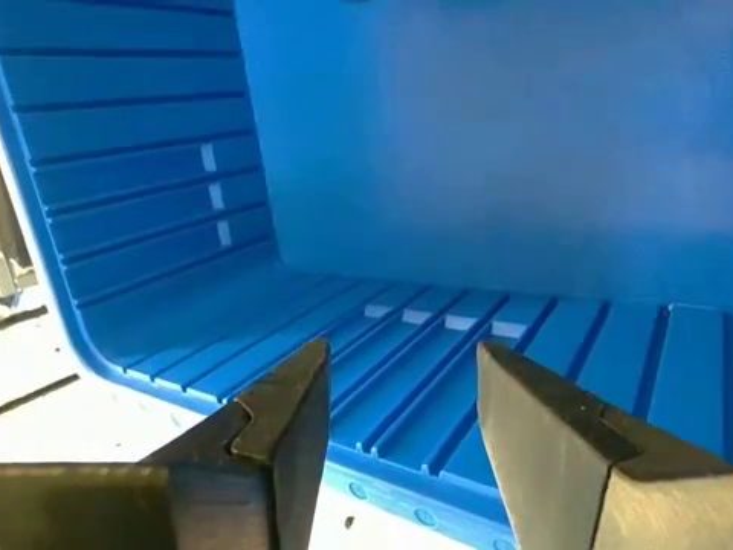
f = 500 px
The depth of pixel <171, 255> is 14.3 inches.
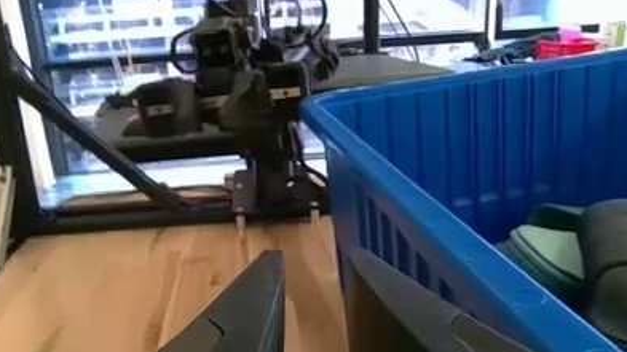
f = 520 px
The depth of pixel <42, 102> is 18.5 inches.
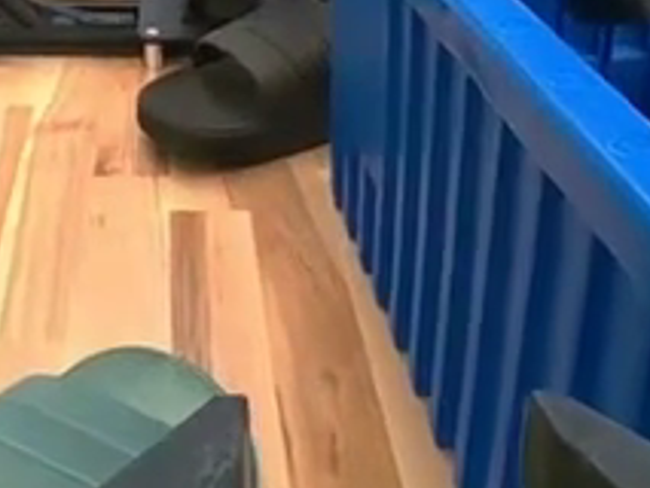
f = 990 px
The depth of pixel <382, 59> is 16.5 inches.
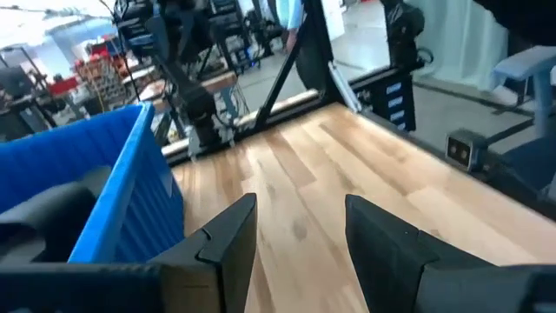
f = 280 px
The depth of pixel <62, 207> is 13.1 inches.
